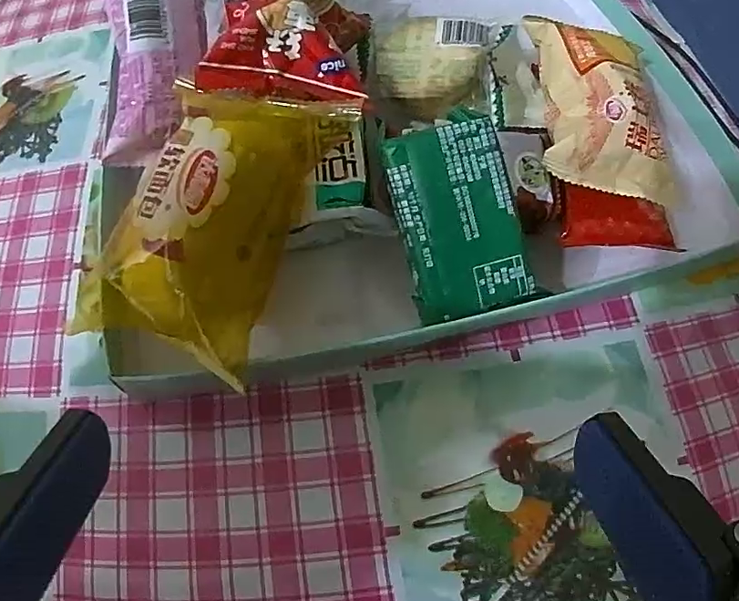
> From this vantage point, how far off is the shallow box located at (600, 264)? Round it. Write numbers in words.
Twenty-four centimetres
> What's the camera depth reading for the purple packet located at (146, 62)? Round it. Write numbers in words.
Twenty-one centimetres
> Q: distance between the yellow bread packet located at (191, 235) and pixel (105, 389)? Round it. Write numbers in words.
Nine centimetres
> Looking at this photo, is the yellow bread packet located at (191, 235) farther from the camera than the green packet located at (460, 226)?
No
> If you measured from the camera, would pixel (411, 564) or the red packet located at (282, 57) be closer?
Pixel (411, 564)
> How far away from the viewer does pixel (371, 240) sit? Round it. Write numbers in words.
Twenty-four centimetres
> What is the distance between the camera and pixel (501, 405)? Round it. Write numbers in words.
Twenty-one centimetres
